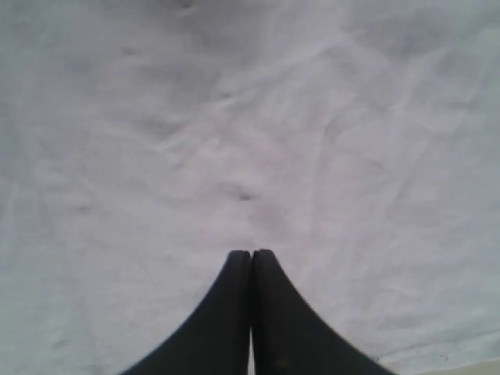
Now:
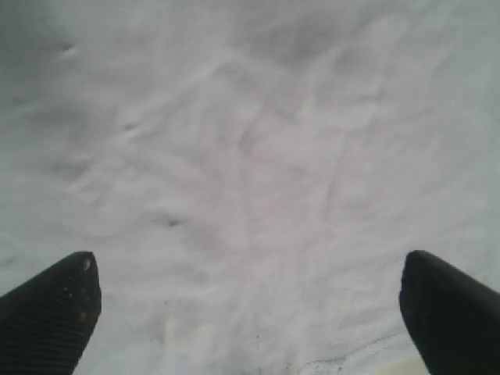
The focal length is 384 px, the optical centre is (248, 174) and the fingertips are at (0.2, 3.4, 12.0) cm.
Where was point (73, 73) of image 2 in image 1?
[186, 32]
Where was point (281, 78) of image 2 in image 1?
[382, 71]
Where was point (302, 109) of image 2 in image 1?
[394, 105]
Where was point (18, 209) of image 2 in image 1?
[104, 159]
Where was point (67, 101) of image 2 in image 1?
[174, 59]
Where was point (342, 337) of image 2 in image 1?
[381, 337]
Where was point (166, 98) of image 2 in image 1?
[266, 72]
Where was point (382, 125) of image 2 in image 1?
[467, 134]
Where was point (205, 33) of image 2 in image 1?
[321, 14]
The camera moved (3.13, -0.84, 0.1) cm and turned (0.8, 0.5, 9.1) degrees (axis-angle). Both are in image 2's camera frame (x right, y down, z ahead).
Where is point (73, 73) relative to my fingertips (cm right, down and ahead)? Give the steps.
Match in image 1: (186, 32)
Lens distortion: small
With the camera's turn undone = (186, 32) rotated by (-0.8, -0.5, -9.1) degrees = (162, 50)
Shift in x = 162 - 73 = 89 px
Pixels from centre = 162 - 248 = -86 px
Depth = (focal length * move right - pixels from centre * move ahead) / shift = (384 * 3.13 - (-86) * 0.1) / 89 = (1201.92 - (-8.6)) / 89 = 1210.52 / 89 = 13.6 cm
Right of the camera = (x - centre x) * depth / focal length = (73 - 248) * 13.6 / 384 = -6.2 cm
Down from the camera = (y - centre y) * depth / focal length = (73 - 174) * 13.6 / 384 = -3.6 cm
Offset = (right, down, depth) - fingertips = (-6.2, -3.6, 13.6) - (0.2, 3.4, 12.0) = (-6.4, -7.0, 1.6) cm
Between the fingers? no
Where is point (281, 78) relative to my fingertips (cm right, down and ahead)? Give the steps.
Match in image 1: (382, 71)
Lens distortion: small
With the camera's turn undone = (382, 71) rotated by (-0.8, -0.5, -9.1) degrees = (360, 58)
Shift in x = 360 - 281 = 79 px
Pixels from centre = 360 - 248 = 112 px
Depth = (focal length * move right - pixels from centre * move ahead) / shift = (384 * 3.13 - 112 * 0.1) / 79 = (1201.92 - 11.2) / 79 = 1190.72 / 79 = 15.1 cm
Right of the camera = (x - centre x) * depth / focal length = (281 - 248) * 15.1 / 384 = 1.3 cm
Down from the camera = (y - centre y) * depth / focal length = (78 - 174) * 15.1 / 384 = -3.8 cm
Offset = (right, down, depth) - fingertips = (1.3, -3.8, 15.1) - (0.2, 3.4, 12.0) = (1.1, -7.2, 3.1) cm
Between the fingers? no
